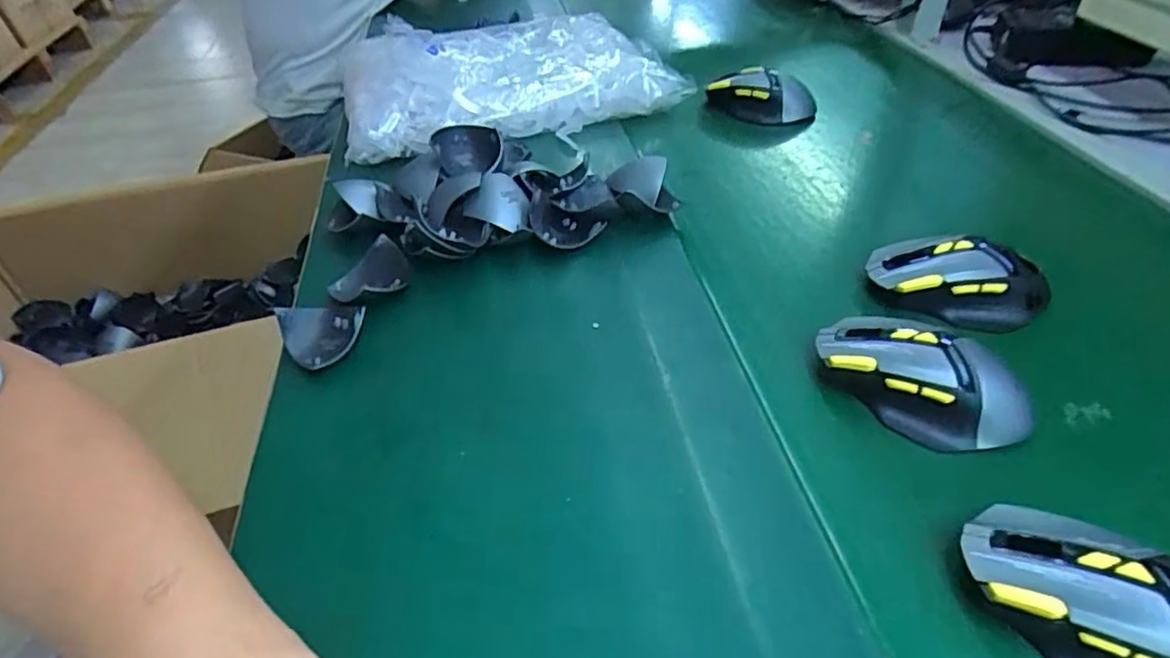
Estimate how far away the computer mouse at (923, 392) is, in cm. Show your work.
Edge pixels: (813, 348), (1034, 422)
Physical span ~ 13.6 cm
Apparent span = sqrt((1034 - 813)**2 + (422 - 348)**2) = 233 px
Focal length ~ 630 px
Depth = focal length * physical span / apparent span = 630 * 13.6 / 233 = 36.8 cm
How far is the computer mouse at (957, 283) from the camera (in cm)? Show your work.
Edge pixels: (869, 254), (1046, 307)
Physical span ~ 12.6 cm
Apparent span = sqrt((1046 - 869)**2 + (307 - 254)**2) = 185 px
Depth = focal length * physical span / apparent span = 630 * 12.6 / 185 = 42.9 cm
